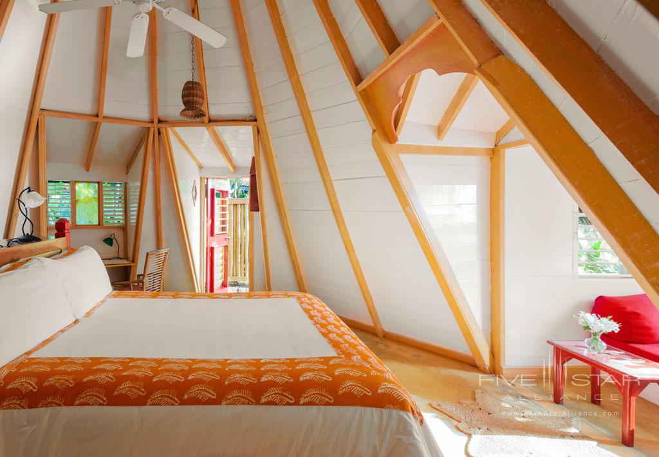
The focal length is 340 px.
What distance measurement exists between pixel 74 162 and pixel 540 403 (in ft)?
17.8

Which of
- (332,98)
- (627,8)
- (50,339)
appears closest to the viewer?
(627,8)

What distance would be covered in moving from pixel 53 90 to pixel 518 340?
5012mm

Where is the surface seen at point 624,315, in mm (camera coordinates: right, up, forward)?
(2294, -680, 2678)

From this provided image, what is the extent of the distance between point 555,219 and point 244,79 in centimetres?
322

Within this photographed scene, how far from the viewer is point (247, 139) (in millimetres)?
4641

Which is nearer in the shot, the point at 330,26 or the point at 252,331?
the point at 252,331

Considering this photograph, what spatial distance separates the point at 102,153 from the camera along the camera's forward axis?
429 centimetres

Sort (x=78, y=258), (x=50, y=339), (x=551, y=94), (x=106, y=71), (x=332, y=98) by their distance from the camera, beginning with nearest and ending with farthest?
(x=551, y=94) < (x=50, y=339) < (x=78, y=258) < (x=332, y=98) < (x=106, y=71)

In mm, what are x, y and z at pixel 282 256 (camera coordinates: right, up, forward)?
(-564, -335, 4164)

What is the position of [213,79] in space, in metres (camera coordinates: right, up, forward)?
(-1.21, 1.57, 3.61)

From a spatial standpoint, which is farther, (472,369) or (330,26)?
(472,369)

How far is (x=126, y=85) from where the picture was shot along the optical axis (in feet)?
12.1

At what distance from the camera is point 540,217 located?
2.94 m

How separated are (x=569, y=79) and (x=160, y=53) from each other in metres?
3.83

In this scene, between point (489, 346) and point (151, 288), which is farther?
point (151, 288)

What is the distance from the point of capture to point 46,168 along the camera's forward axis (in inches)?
150

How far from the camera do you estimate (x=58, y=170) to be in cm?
415

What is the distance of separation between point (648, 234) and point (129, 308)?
2.48 metres

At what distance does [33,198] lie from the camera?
2.53 metres

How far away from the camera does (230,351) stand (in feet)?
5.08

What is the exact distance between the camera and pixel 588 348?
2502 mm

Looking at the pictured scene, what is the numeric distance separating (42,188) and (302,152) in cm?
274
